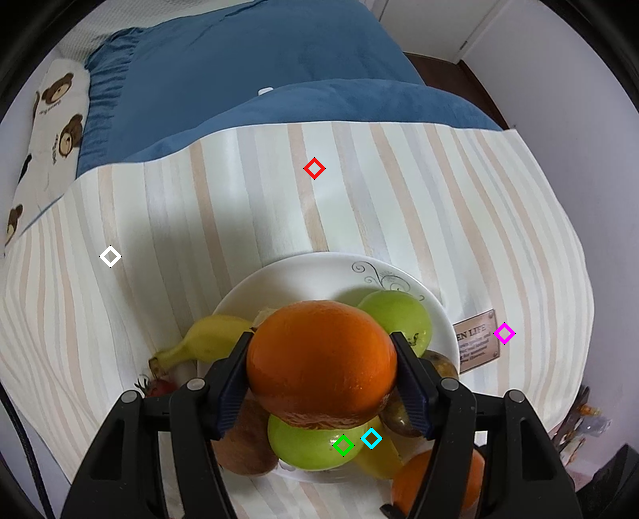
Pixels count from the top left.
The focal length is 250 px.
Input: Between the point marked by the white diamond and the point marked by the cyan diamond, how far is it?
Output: 8.9 inches
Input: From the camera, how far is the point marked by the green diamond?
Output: 4.4 inches
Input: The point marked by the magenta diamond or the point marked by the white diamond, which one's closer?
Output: The point marked by the white diamond
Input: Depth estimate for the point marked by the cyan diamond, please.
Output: 5.7 inches
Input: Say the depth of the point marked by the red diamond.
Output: 6.9 inches
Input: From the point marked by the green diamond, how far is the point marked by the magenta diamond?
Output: 6.7 inches
